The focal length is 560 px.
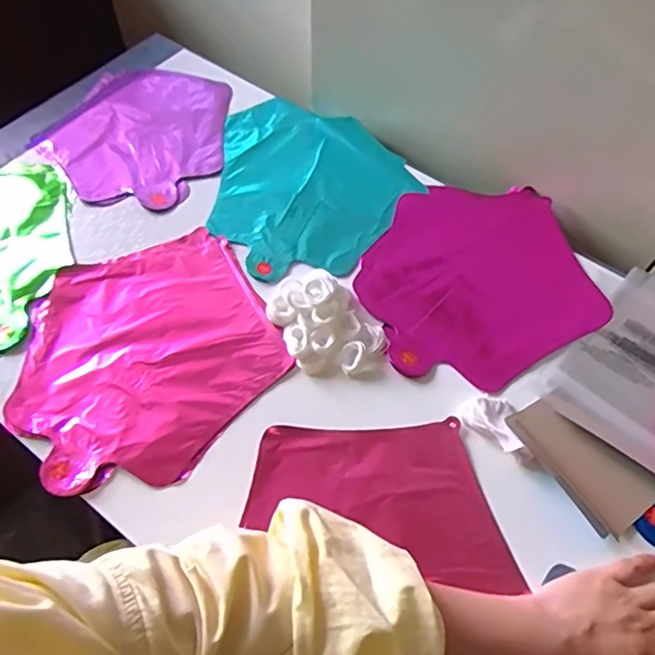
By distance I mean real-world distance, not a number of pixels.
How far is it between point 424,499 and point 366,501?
0.154 feet

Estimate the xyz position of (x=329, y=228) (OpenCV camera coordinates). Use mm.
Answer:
(2, -107, 596)

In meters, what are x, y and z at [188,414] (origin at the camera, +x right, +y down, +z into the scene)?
(-0.120, 0.075, 0.478)

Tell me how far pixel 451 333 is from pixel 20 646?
40.8 centimetres

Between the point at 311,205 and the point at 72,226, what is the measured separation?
0.25 metres

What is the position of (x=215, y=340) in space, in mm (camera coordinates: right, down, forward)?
(-105, 12, 518)

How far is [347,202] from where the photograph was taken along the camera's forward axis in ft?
2.02

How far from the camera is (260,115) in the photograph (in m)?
0.70

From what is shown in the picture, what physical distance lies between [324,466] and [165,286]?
239 millimetres

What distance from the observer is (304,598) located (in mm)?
295

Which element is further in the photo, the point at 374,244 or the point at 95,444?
the point at 374,244

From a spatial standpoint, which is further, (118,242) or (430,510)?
(118,242)

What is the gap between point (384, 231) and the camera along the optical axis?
59.5 cm

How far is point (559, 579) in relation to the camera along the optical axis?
0.41m

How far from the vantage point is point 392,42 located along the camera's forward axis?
2.229ft

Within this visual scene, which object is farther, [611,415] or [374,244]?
[374,244]

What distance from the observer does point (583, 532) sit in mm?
433

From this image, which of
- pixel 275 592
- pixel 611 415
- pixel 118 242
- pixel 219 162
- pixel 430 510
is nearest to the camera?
pixel 275 592

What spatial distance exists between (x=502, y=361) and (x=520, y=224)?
0.17 meters

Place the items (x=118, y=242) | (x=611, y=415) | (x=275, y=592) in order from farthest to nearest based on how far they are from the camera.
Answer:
(x=118, y=242), (x=611, y=415), (x=275, y=592)

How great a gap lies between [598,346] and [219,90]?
0.54m

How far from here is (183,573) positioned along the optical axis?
28.7cm

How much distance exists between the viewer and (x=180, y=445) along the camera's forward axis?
46.4 cm
